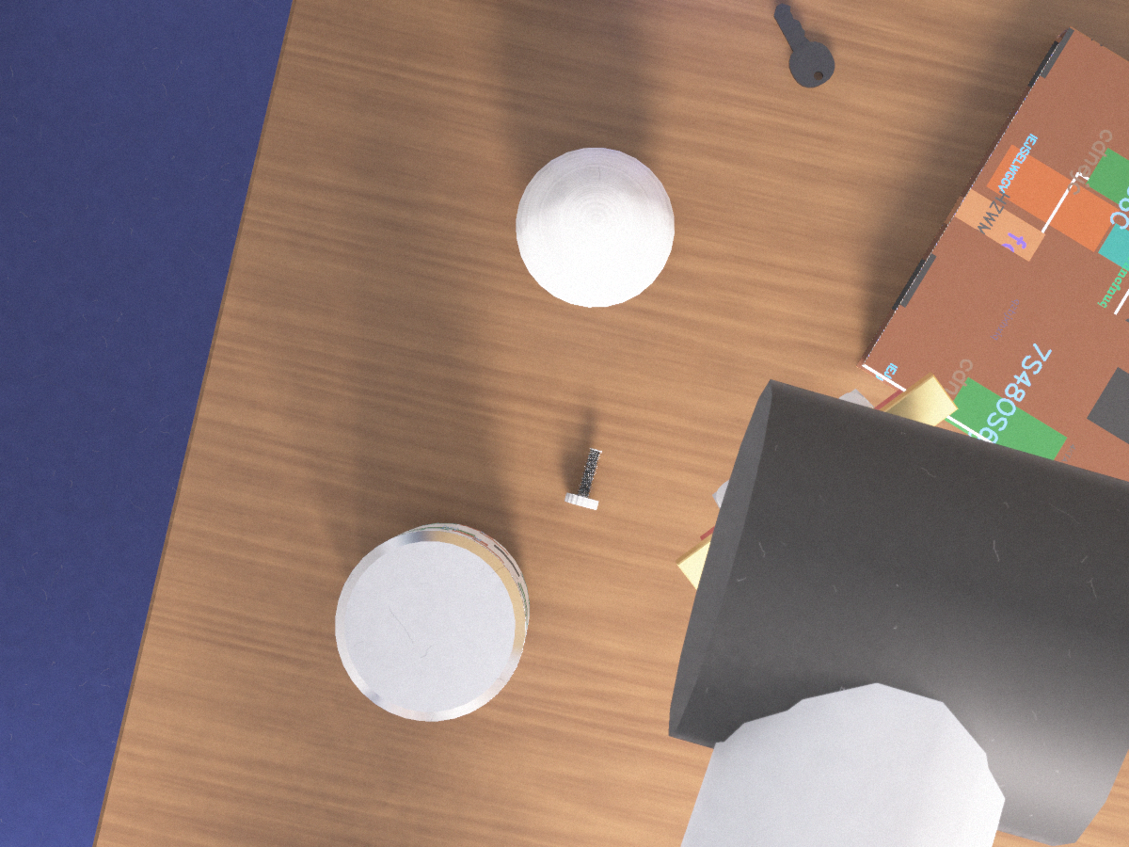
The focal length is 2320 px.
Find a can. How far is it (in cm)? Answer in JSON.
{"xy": [433, 621], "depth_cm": 89.4}
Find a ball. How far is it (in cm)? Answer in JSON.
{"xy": [595, 227], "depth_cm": 93.9}
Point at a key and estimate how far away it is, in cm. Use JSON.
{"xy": [803, 51], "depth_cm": 100.4}
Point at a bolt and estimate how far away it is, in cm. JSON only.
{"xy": [586, 483], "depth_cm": 99.5}
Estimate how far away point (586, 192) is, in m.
0.942
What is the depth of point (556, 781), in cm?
100.3
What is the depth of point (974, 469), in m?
0.629
